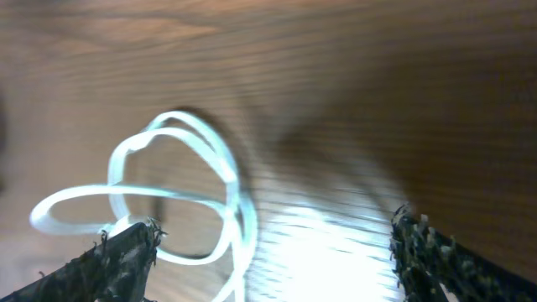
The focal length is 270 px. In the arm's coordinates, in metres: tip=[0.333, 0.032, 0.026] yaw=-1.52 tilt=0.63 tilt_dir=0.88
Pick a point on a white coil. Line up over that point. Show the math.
White coil: at (204, 142)
Going straight down, the gripper lands at: (303, 222)
Offset right in the image: about -0.060 m
Offset up in the image: about 0.037 m
Image right, in the arm's axes = (cos(yaw), sin(yaw)) = (cos(-1.52), sin(-1.52)) = (0.051, -0.999)
Image up, in the arm's axes = (-sin(yaw), cos(yaw)) = (0.999, 0.051)
Move = offset right * image right + offset up * image up = -0.060 * (0.051, -0.999) + 0.037 * (0.999, 0.051) = (0.034, 0.062) m
Goal = tip + move = (0.333, 0.032) + (0.034, 0.062) = (0.367, 0.094) m
Length of the move = sqrt(0.034^2 + 0.062^2) = 0.071 m
Lined up before moving (within 0.02 m)? 0.071 >= 0.02, so no
